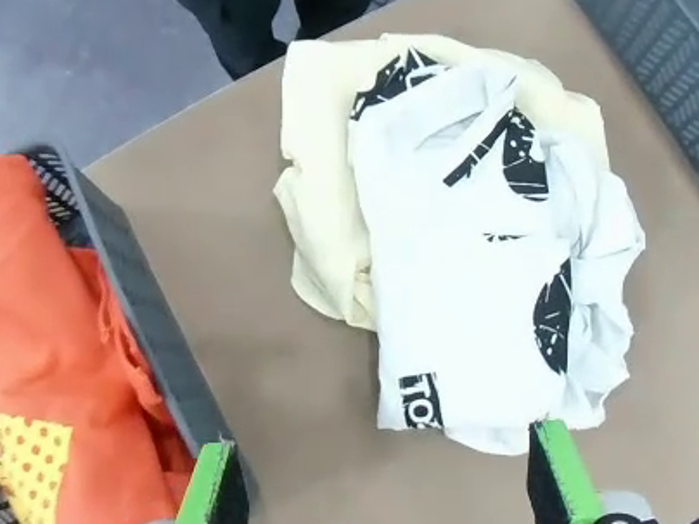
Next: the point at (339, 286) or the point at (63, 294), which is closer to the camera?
the point at (63, 294)
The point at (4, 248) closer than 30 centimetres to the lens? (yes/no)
no
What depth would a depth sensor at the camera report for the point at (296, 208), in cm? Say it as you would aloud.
forty-four centimetres
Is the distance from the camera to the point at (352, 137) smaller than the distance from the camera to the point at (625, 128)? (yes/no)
yes
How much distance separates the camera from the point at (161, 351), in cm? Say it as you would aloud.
forty-one centimetres
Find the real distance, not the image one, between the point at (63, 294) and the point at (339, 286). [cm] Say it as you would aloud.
nineteen centimetres
